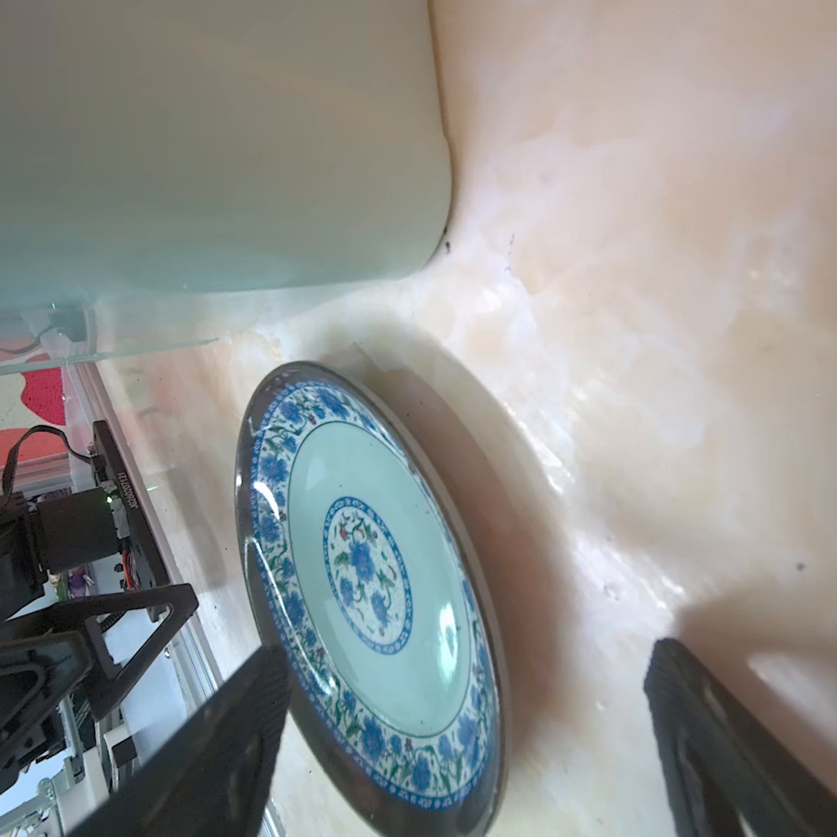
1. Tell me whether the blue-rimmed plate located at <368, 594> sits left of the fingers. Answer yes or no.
Yes
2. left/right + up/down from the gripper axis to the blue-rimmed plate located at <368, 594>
0.033 meters to the left, 0.048 meters down
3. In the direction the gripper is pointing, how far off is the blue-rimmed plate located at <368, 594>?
0.061 meters
